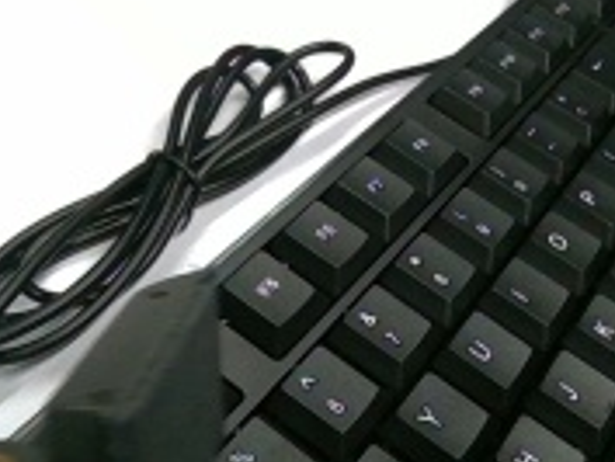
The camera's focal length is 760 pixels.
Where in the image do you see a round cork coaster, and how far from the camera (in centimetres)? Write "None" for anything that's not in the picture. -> None
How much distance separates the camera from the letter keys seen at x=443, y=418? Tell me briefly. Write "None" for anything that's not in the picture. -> The depth of the letter keys seen at x=443, y=418 is 13.6 centimeters.
